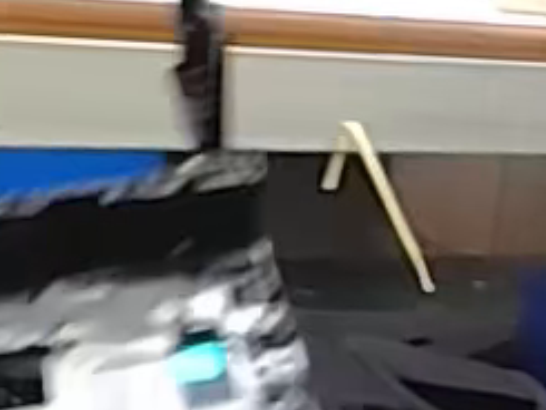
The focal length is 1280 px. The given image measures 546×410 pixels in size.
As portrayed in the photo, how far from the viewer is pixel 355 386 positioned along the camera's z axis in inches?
54.89

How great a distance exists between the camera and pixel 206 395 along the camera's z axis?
0.246m

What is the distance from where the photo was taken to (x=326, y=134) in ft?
1.726

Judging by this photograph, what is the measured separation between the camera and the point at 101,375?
0.247m

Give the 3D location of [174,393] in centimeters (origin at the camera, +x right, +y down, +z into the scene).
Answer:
(-1.9, 3.6, 24.5)

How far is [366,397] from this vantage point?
4.556 feet

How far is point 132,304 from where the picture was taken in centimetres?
25.7

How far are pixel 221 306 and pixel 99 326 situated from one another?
0.025 meters

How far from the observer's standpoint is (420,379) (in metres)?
1.374

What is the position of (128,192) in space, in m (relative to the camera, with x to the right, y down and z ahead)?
(-0.029, -0.002, 0.256)

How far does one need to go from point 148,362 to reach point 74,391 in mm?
15

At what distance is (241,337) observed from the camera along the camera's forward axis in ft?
0.831

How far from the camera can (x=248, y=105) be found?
1.752 ft

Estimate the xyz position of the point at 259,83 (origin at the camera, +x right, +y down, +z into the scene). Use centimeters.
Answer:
(-0.6, -5.0, 53.1)
